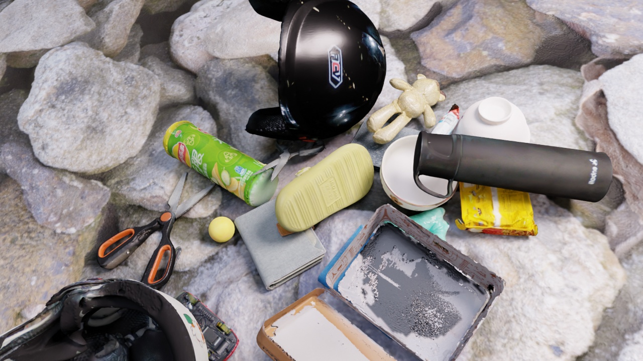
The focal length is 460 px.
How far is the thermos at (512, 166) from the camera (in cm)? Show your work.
Edge pixels: (413, 163), (612, 177)
True span across the view ≈ 26.9 cm
Span in the image = √((612 - 413)² + (177 - 163)²) = 199 px
Depth = focal length × true span / span in the image = 460 × 26.9 / 199 = 62.2 cm
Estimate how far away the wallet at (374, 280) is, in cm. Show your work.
Edge pixels: (344, 270), (423, 332)
True span across the view ≈ 13.9 cm
Span in the image = √((423 - 344)² + (332 - 270)²) = 100 px
Depth = focal length × true span / span in the image = 460 × 13.9 / 100 = 63.9 cm
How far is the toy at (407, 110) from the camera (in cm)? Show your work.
Edge pixels: (366, 123), (445, 96)
True span across the view ≈ 13.9 cm
Span in the image = √((445 - 366)² + (123 - 96)²) = 83 px
Depth = focal length × true span / span in the image = 460 × 13.9 / 83 = 77.0 cm
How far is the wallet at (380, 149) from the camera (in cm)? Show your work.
Edge pixels: (374, 169), (418, 130)
True span across the view ≈ 9.8 cm
Span in the image = √((418 - 374)² + (169 - 130)²) = 59 px
Depth = focal length × true span / span in the image = 460 × 9.8 / 59 = 76.4 cm
